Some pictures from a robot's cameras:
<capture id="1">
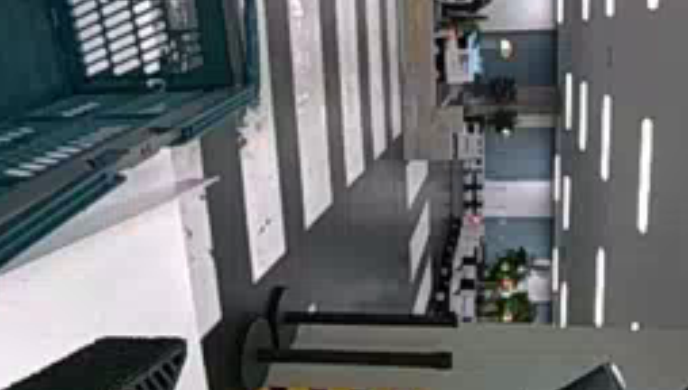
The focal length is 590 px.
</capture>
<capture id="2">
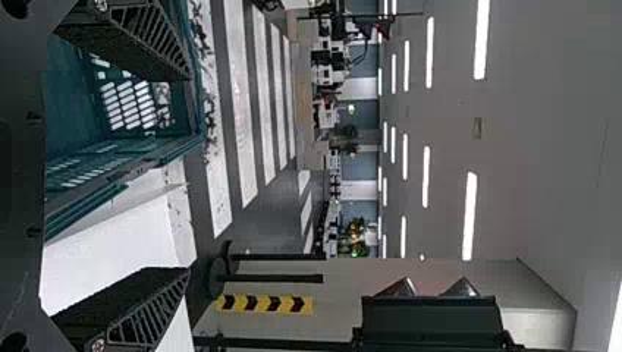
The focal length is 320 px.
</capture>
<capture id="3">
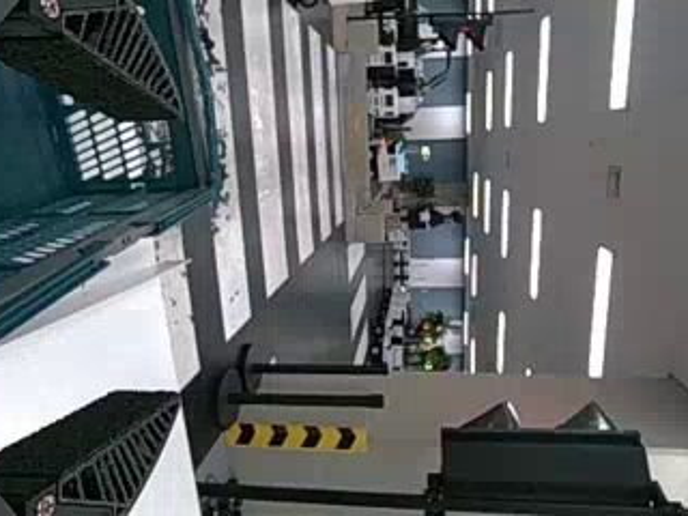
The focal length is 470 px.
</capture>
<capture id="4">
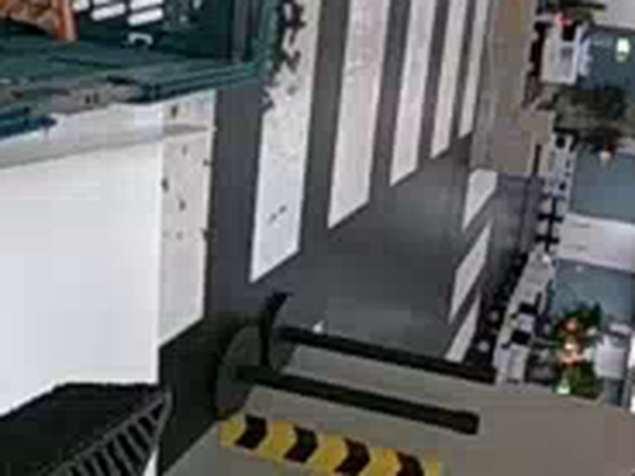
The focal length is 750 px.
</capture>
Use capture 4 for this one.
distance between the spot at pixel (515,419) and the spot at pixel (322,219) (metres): 1.16
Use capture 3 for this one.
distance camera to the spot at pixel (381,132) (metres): 9.37
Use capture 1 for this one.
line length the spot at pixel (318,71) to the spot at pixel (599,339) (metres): 2.18
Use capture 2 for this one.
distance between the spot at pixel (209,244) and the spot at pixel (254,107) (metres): 1.85
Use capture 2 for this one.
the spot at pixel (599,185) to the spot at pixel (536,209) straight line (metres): 0.71
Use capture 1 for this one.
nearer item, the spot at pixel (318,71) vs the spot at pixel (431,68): spot at pixel (318,71)
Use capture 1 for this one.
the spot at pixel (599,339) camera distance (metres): 2.89
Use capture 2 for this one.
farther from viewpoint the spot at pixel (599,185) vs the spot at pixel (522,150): spot at pixel (522,150)
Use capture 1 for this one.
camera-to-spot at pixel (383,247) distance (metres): 5.45
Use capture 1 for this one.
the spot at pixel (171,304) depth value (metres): 0.65
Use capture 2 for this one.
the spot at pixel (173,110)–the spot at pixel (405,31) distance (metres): 8.84
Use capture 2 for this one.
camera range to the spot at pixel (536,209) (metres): 2.69
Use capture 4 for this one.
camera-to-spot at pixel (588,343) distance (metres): 10.02
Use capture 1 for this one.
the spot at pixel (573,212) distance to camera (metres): 9.08
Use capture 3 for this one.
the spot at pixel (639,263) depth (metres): 3.33
